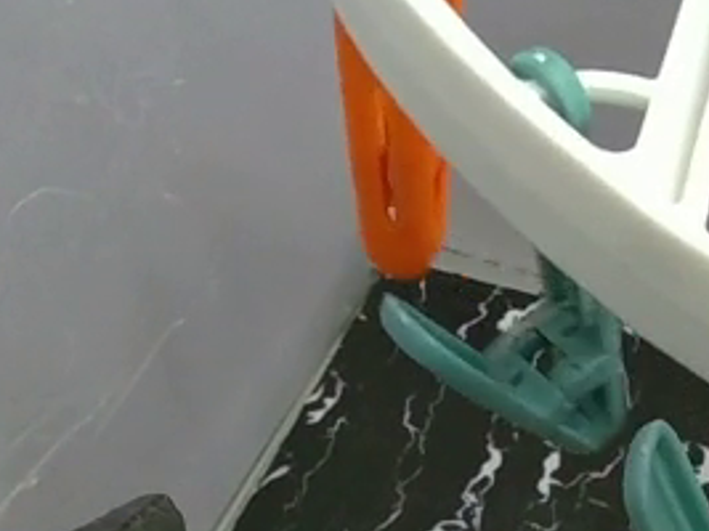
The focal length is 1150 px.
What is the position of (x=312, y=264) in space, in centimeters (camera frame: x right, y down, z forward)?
(-2.3, 0.0, 71.8)

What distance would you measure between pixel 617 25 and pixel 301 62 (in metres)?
0.172

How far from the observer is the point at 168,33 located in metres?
0.531

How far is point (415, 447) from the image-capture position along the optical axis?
657mm

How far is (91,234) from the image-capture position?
0.512 metres

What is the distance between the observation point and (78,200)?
499 millimetres

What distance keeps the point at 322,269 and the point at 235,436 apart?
12.7 centimetres

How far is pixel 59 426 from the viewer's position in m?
0.520

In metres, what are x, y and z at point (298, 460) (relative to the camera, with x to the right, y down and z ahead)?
(-0.030, 0.112, 0.660)

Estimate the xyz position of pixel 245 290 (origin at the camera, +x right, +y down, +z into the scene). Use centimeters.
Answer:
(-5.7, 1.5, 64.8)

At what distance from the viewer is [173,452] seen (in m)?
0.612

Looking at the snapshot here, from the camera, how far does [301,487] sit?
646 mm

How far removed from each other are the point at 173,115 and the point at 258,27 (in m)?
0.081

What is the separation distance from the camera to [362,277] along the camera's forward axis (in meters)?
0.758

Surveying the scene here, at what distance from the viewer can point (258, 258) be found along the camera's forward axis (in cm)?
65.3

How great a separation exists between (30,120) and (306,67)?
0.722 feet
